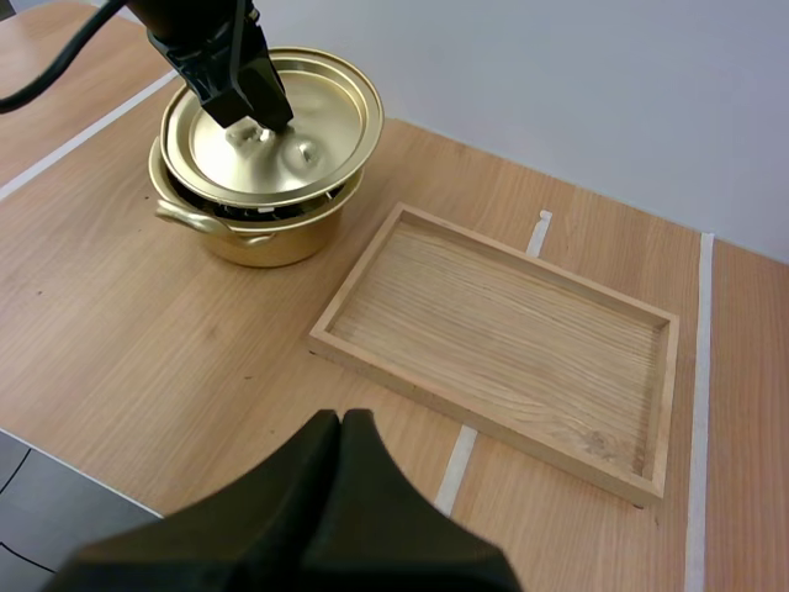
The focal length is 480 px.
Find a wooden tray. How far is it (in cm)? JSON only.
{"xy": [546, 360], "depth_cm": 37.3}
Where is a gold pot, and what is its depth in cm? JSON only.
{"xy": [275, 243], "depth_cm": 36.2}
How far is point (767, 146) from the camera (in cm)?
40.9
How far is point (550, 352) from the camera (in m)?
0.38
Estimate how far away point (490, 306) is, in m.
0.40
